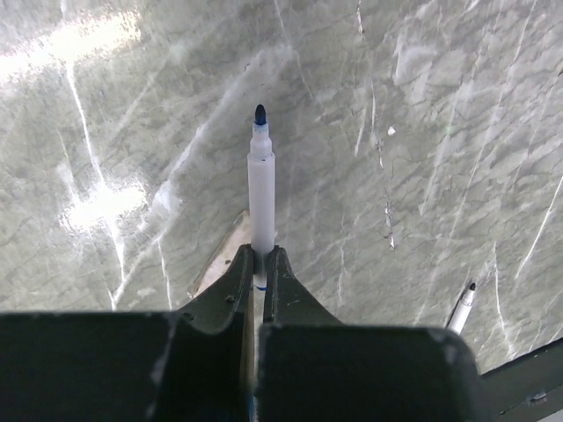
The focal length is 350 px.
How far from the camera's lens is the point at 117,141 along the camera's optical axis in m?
0.151

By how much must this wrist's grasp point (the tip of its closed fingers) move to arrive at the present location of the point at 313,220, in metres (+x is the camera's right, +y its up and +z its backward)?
(0.025, 0.014, -0.045)

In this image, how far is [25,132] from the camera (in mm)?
141

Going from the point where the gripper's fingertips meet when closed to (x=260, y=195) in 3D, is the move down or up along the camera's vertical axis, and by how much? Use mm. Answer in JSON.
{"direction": "up", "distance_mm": 24}

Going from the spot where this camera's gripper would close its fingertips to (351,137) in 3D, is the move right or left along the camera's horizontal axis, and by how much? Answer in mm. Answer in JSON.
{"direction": "right", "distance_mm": 43}

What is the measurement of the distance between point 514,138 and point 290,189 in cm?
14.2

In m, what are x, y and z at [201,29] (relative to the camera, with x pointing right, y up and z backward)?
(-0.032, 0.076, -0.141)

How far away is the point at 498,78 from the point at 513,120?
29mm

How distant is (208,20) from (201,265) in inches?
4.69

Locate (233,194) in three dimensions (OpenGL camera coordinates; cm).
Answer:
(-2.4, 0.9, -17.6)

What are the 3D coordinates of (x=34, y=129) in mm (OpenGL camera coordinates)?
(-102, 35, -141)

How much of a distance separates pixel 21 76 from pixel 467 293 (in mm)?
289

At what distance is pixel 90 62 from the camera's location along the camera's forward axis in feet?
0.447

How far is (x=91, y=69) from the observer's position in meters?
0.137

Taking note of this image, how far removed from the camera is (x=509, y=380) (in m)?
0.325

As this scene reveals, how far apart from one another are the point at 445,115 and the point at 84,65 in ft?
0.581

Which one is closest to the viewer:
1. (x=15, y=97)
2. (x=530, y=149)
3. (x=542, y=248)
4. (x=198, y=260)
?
(x=15, y=97)

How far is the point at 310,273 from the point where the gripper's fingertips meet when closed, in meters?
0.069

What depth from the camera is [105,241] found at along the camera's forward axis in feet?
0.554

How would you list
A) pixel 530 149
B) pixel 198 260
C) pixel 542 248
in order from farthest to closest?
1. pixel 542 248
2. pixel 530 149
3. pixel 198 260

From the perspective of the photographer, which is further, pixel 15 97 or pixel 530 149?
pixel 530 149

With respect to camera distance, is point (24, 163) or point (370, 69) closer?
point (24, 163)

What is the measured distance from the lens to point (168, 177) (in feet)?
0.537

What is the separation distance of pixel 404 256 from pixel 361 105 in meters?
0.105

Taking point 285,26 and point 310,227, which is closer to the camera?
point 285,26

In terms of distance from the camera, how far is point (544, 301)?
28.8 centimetres

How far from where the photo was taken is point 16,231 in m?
0.156
